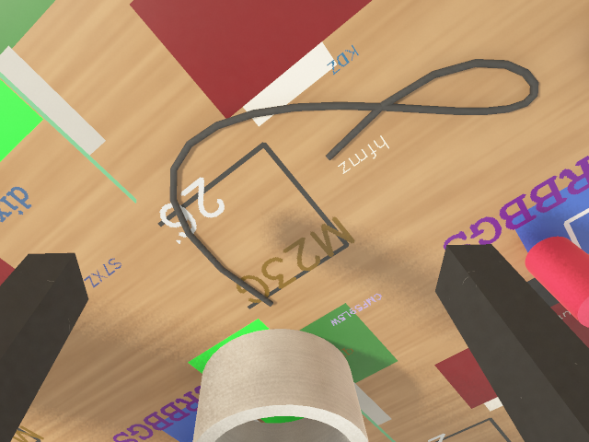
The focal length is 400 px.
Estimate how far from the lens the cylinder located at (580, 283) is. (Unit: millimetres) Approximately 182 mm.
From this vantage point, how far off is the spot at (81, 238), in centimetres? Approximately 18.6 cm.
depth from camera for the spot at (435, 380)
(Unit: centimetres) Approximately 25.5 cm.
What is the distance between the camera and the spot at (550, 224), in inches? Approximately 8.1 in.
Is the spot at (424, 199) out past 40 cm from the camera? No.
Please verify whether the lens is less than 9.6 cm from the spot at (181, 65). No.
